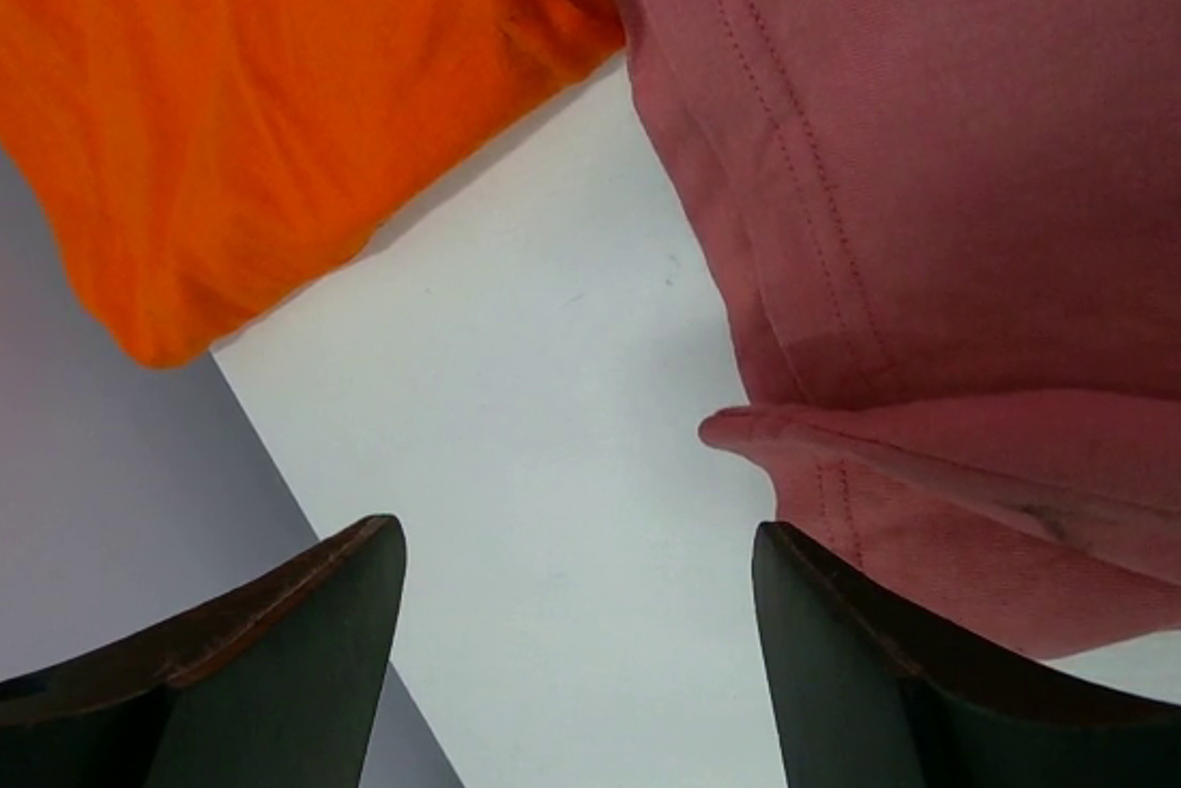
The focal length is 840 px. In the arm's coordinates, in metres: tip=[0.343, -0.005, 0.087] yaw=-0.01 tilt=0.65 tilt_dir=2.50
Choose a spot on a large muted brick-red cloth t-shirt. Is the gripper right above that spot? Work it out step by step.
Large muted brick-red cloth t-shirt: at (982, 155)
Spot straight below the gripper: (739, 386)
Error right in the picture ≈ 0.044 m
Error up in the picture ≈ 0.059 m
Picture right, in the arm's axes = (cos(yaw), sin(yaw)) = (cos(-0.01), sin(-0.01)) = (1.000, -0.010)
Picture up, in the arm's axes = (-sin(yaw), cos(yaw)) = (0.010, 1.000)
Move = error right · picture right + error up · picture up = 0.044 · (1.000, -0.010) + 0.059 · (0.010, 1.000) = (0.045, 0.059) m
Target = tip + move = (0.343, -0.005) + (0.045, 0.059) = (0.388, 0.054) m
Length of the move = √(0.045² + 0.059²) = 0.074 m
Lined up (within 0.02 m)? 0.074 ≥ 0.02, so no
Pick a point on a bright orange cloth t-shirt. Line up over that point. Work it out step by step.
Bright orange cloth t-shirt: at (222, 91)
Spot straight below the gripper: (739, 386)
Error right in the picture ≈ -0.149 m
Error up in the picture ≈ 0.059 m
Picture right, in the arm's axes = (cos(yaw), sin(yaw)) = (cos(-0.01), sin(-0.01)) = (1.000, -0.010)
Picture up, in the arm's axes = (-sin(yaw), cos(yaw)) = (0.010, 1.000)
Move = error right · picture right + error up · picture up = -0.149 · (1.000, -0.010) + 0.059 · (0.010, 1.000) = (-0.148, 0.060) m
Target = tip + move = (0.343, -0.005) + (-0.148, 0.060) = (0.195, 0.055) m
Length of the move = √((-0.148)² + 0.060²) = 0.160 m
Already lined up (within 0.02 m)? 0.160 ≥ 0.02, so no
